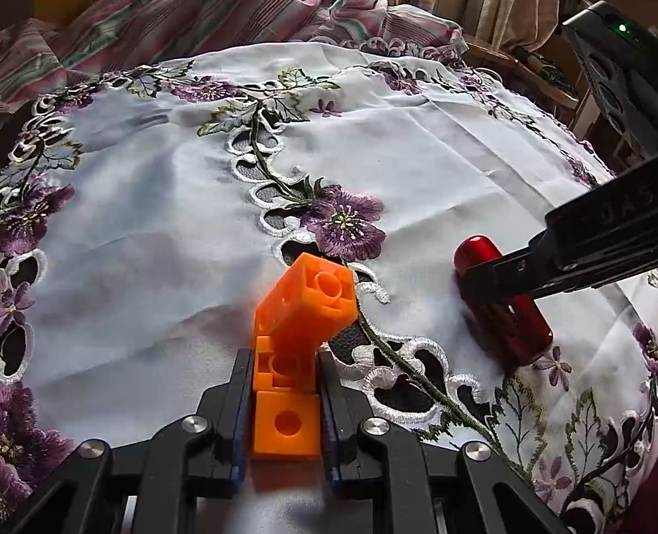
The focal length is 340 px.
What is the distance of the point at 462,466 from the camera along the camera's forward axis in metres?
0.066

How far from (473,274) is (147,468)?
14.7cm

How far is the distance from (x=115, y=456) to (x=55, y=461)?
0.161ft

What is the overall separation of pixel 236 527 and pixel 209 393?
43 mm

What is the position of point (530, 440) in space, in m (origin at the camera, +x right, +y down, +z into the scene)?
(0.094, 0.076, 0.118)

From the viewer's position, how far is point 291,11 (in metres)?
0.423

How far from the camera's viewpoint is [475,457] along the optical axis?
0.219 ft

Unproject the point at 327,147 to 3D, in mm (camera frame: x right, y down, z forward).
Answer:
(1, -88, 238)

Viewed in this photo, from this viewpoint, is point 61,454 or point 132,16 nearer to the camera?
point 61,454

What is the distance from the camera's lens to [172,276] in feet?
0.455

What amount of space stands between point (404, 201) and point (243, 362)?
15.1 centimetres

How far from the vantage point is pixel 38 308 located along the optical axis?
0.109 meters

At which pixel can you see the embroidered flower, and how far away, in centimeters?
[343,223], 18.6 centimeters

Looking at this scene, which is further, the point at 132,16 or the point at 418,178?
the point at 132,16

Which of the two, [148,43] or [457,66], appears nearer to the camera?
[148,43]

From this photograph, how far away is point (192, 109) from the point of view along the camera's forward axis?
237mm

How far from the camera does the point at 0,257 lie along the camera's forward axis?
4.62 inches

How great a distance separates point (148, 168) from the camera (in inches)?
7.24
